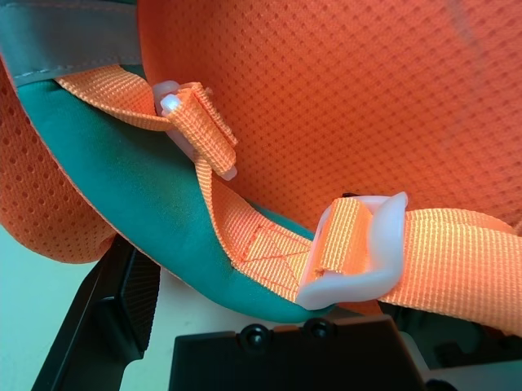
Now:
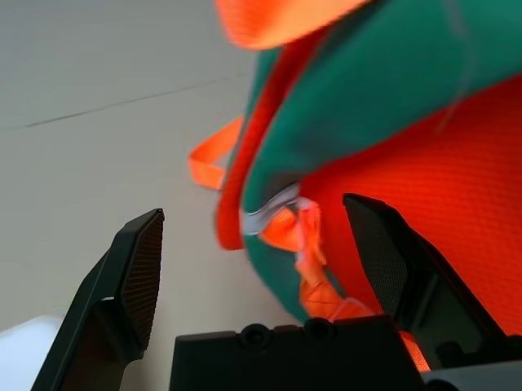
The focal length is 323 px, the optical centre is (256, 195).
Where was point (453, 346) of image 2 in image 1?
on the gripper
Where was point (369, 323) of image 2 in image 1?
on the gripper
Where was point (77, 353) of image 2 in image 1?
on the gripper
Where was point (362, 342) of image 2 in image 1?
on the gripper
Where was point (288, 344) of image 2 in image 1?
on the gripper
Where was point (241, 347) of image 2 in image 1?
on the gripper
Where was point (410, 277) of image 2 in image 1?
on the gripper
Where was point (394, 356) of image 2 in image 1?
on the gripper
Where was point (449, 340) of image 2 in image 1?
on the gripper
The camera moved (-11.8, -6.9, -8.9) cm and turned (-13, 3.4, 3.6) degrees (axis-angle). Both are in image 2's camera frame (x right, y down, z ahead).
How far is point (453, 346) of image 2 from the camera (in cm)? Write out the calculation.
In image 1: it moves with the camera, so can't triangulate
Depth by eye ≈ 7.3 cm
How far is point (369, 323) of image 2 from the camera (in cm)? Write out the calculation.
In image 1: it moves with the camera, so can't triangulate
Depth by eye ≈ 6.6 cm
